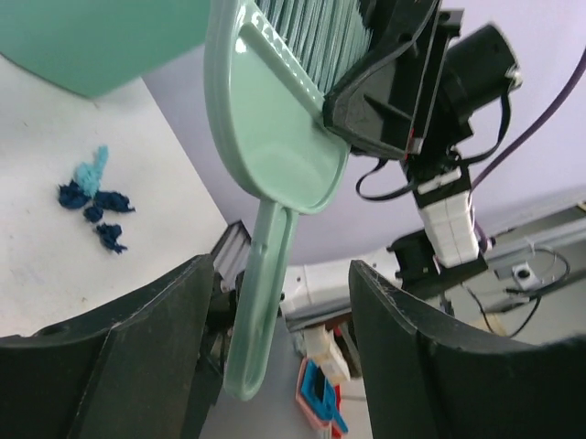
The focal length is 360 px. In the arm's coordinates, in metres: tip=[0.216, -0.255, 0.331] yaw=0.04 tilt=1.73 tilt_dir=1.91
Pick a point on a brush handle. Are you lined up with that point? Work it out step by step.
Brush handle: at (276, 226)
Spot straight below the gripper: (279, 264)
Error right in the image ~ -0.016 m
Error up in the image ~ 0.002 m
Image right, in the arm's axes = (cos(yaw), sin(yaw)) = (cos(0.04), sin(0.04)) = (0.999, 0.040)
Image up, in the arm's axes = (-sin(yaw), cos(yaw)) = (-0.040, 0.999)
Move = error right * image right + error up * image up = -0.016 * (0.999, 0.040) + 0.002 * (-0.040, 0.999) = (-0.016, 0.001) m
Goal = tip + move = (0.216, -0.255) + (-0.016, 0.001) = (0.200, -0.254) m
Distance to move = sqrt((-0.016)**2 + 0.001**2) = 0.016 m
Lined up (within 0.02 m)? 0.016 < 0.02, so yes
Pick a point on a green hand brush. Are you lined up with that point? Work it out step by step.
Green hand brush: at (277, 54)
Spot straight below the gripper: (279, 264)
Error right in the image ~ -0.068 m
Error up in the image ~ 0.017 m
Image right, in the arm's axes = (cos(yaw), sin(yaw)) = (cos(0.04), sin(0.04)) = (0.999, 0.040)
Image up, in the arm's axes = (-sin(yaw), cos(yaw)) = (-0.040, 0.999)
Move = error right * image right + error up * image up = -0.068 * (0.999, 0.040) + 0.017 * (-0.040, 0.999) = (-0.069, 0.014) m
Goal = tip + move = (0.216, -0.255) + (-0.069, 0.014) = (0.147, -0.241) m
Distance to move = sqrt((-0.069)**2 + 0.014**2) = 0.070 m
Lined up (within 0.02 m)? 0.070 >= 0.02, so no
